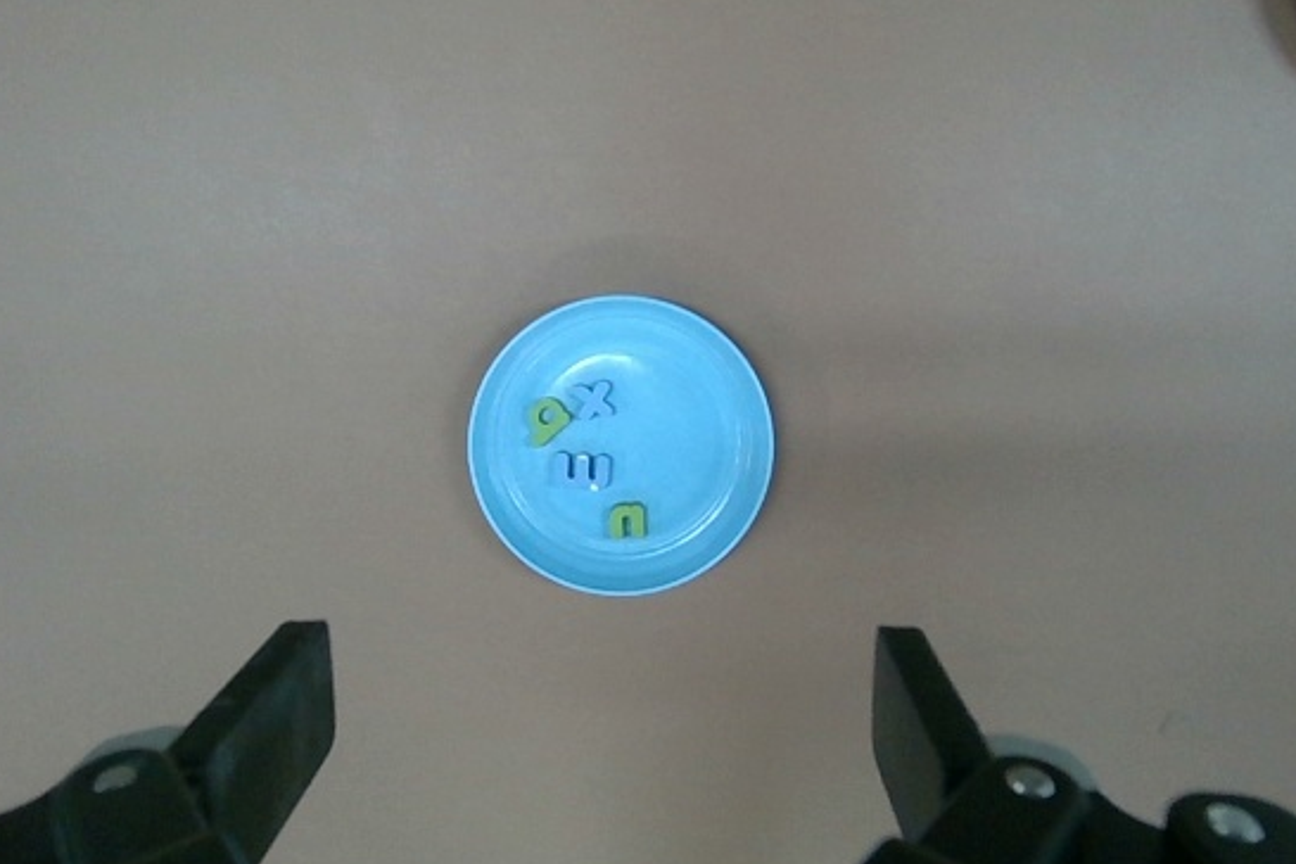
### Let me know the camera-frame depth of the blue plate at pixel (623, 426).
62.0 cm

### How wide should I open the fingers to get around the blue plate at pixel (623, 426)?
19.9 cm

